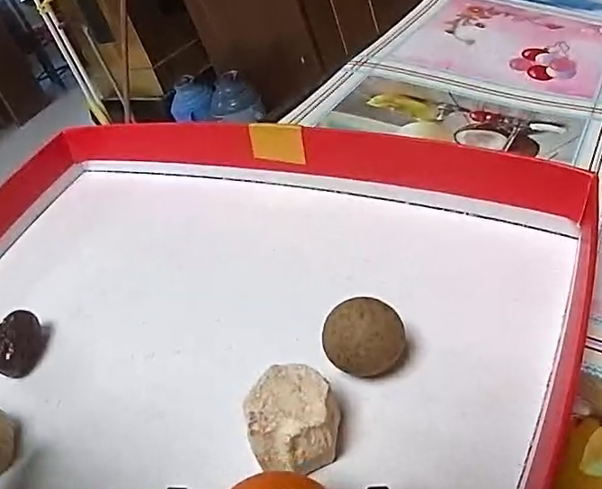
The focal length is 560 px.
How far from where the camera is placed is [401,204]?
0.685ft

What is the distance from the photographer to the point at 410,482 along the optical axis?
0.423 ft

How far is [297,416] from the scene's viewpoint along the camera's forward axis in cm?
13.0

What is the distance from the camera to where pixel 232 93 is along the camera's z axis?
153.7 centimetres

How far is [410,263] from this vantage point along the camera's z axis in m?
0.19

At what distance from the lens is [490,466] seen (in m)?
0.13

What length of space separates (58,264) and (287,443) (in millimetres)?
156

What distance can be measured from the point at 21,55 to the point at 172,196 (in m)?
3.74

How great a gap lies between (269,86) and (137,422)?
1.59m

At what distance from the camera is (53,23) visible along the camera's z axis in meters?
1.93

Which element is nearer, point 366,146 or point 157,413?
point 157,413

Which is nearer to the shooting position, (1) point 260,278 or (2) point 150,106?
(1) point 260,278

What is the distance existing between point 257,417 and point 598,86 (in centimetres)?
26.0

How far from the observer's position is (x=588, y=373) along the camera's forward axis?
0.15m

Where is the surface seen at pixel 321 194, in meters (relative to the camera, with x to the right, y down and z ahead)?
(0.008, -0.020, 0.224)

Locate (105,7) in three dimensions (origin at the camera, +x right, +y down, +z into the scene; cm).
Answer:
(-69.2, -91.3, 184.4)

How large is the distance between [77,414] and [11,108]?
3.74 m

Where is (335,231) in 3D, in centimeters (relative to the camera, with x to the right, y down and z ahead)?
(1.3, -0.5, 20.6)

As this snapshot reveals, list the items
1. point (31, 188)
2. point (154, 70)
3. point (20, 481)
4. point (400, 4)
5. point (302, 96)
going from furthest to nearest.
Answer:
1. point (154, 70)
2. point (302, 96)
3. point (400, 4)
4. point (31, 188)
5. point (20, 481)

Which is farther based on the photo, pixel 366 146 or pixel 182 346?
pixel 366 146

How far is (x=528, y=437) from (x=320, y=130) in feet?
0.44

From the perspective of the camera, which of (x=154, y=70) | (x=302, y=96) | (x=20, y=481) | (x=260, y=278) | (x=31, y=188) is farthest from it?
(x=154, y=70)

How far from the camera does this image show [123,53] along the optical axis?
6.045 feet
